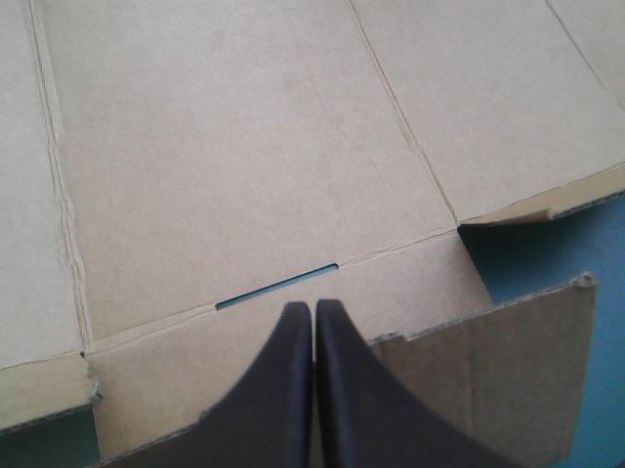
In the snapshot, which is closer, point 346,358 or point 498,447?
point 346,358

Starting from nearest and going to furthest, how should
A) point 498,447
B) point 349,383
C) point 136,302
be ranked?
point 349,383 < point 498,447 < point 136,302

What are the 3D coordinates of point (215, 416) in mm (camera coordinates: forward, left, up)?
(71, 14, -30)

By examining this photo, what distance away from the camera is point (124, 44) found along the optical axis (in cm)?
28.4

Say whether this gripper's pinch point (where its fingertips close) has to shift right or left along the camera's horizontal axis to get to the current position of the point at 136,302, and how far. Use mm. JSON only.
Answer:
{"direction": "left", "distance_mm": 81}

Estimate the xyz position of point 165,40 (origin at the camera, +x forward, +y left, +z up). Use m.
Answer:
(0.285, 0.084, 0.100)

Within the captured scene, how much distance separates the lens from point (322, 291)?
22.6 cm

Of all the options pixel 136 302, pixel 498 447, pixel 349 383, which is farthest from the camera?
pixel 136 302

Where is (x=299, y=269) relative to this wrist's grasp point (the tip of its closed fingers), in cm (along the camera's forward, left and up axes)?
(11.0, 0.6, 0.3)

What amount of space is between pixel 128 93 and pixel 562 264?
0.24 metres

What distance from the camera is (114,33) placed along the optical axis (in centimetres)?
28.7

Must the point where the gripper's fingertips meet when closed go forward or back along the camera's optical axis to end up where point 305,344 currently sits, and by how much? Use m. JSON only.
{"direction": "back", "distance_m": 0.026}

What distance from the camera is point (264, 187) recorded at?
247 mm

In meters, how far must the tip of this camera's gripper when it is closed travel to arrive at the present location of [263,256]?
0.12

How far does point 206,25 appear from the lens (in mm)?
288

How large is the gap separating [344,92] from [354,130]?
25 millimetres

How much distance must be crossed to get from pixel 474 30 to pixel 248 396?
0.877ft

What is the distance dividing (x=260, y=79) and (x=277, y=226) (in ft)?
0.29

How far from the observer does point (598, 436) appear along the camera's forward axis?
201 mm

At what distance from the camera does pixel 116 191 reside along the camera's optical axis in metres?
0.25

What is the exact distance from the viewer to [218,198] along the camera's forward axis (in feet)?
0.80

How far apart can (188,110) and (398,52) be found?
12.3 centimetres

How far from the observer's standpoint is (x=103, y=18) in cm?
29.2

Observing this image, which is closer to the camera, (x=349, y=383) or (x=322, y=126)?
(x=349, y=383)

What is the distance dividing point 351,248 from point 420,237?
34 millimetres

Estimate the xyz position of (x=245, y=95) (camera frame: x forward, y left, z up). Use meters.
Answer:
(0.269, 0.035, 0.064)
